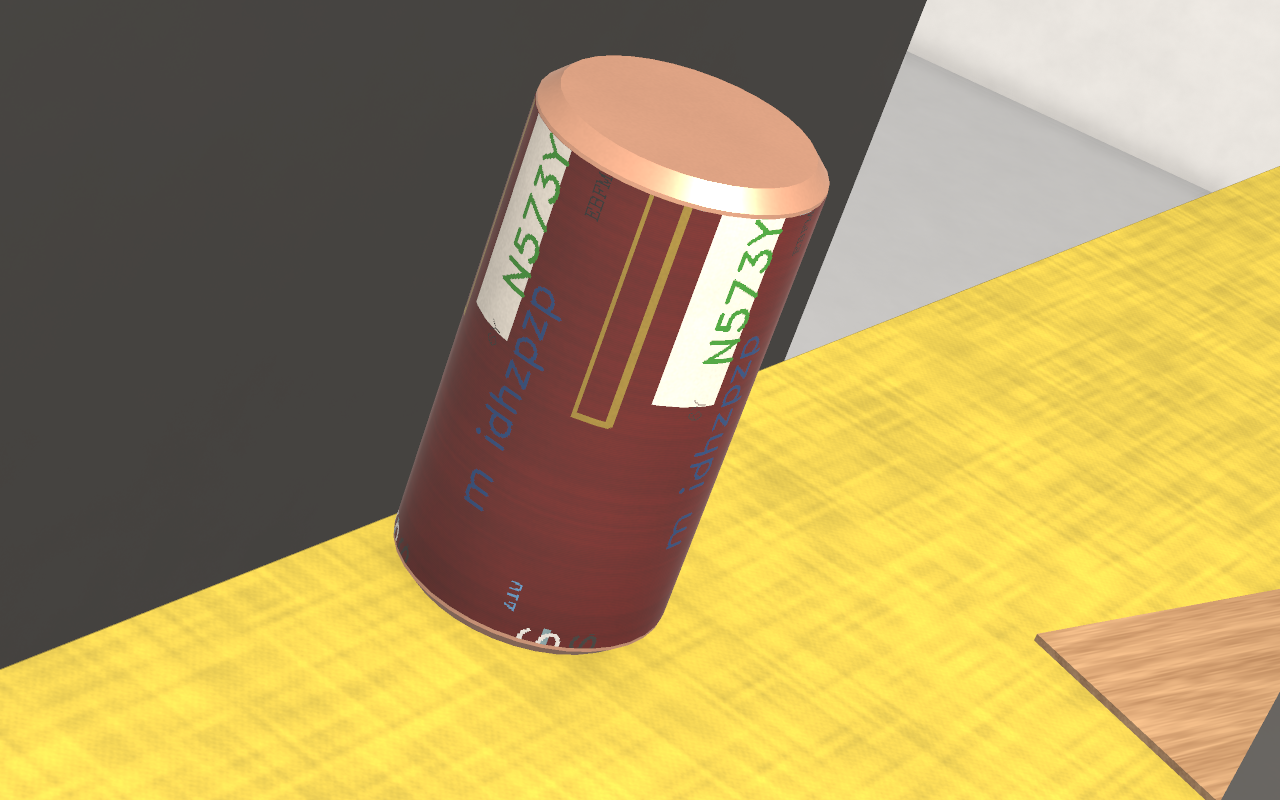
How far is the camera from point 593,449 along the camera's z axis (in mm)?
600

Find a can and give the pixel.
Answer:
[606, 352]

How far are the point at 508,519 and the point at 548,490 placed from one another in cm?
1.2

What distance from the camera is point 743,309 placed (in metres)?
0.591

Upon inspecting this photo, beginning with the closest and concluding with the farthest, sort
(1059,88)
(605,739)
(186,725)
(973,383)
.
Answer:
(186,725) → (605,739) → (973,383) → (1059,88)

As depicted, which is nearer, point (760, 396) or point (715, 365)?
point (715, 365)

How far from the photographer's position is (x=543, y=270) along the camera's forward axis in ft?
1.931

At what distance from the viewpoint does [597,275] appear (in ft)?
1.910

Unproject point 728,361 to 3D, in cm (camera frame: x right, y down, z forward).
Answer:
(1.9, -0.8, 59.9)

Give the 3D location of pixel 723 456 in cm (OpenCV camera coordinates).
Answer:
(1.9, 1.3, 62.7)

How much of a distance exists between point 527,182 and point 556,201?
0.44 inches

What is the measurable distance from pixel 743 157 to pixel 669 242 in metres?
0.028

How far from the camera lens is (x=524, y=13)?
1.021m

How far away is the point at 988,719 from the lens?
26.23 inches

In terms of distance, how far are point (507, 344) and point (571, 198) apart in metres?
0.038

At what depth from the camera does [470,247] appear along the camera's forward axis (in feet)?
3.543

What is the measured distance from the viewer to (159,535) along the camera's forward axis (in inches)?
39.95

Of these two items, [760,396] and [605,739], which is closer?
[605,739]
